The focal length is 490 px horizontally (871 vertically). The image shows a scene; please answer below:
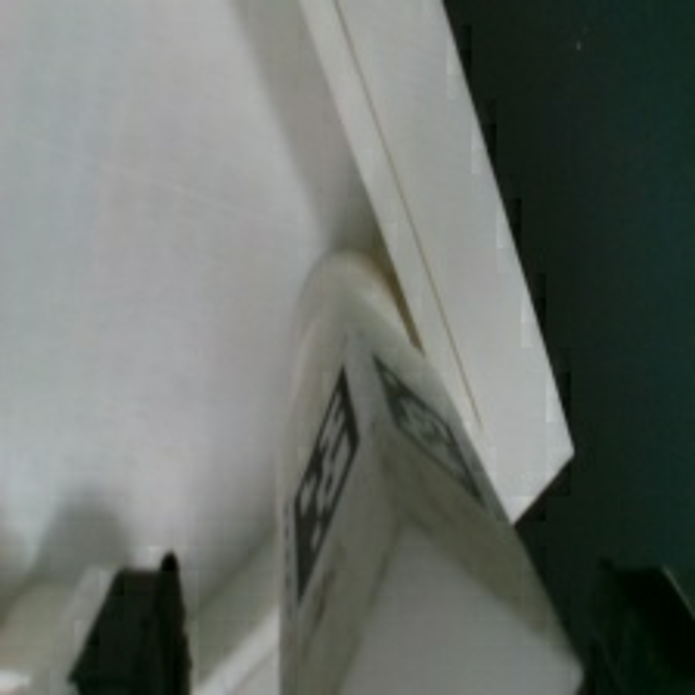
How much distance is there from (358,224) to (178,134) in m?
0.053

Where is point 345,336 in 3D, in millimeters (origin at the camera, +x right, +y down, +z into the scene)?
(-1, -1, 104)

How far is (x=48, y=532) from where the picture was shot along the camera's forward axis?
156 millimetres

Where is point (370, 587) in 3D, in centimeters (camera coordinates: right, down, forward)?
(0.2, 1.7, 6.2)

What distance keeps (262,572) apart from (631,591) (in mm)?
107

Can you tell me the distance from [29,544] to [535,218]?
17.0 cm

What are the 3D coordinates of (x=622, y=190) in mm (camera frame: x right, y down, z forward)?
(86, -27, 157)

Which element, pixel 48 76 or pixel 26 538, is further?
pixel 26 538

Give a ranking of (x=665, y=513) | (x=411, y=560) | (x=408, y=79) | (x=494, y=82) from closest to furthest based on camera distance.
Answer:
(x=411, y=560) < (x=408, y=79) < (x=494, y=82) < (x=665, y=513)

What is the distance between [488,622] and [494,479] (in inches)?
3.14

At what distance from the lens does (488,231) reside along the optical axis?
0.407 ft

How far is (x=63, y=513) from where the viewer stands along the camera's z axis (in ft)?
0.508

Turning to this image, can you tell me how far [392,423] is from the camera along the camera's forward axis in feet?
0.267

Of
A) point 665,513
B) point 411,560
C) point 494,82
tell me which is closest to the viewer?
point 411,560

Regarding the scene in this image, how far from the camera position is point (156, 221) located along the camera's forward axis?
0.141m

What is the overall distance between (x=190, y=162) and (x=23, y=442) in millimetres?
72

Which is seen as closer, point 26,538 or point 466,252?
point 466,252

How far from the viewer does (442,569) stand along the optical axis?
6.1cm

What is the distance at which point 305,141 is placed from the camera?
140 millimetres

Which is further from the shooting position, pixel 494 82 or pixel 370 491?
pixel 494 82

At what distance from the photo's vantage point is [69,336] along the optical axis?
14.5 cm

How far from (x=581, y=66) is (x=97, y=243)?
14.5cm

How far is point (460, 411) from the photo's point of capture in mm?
134
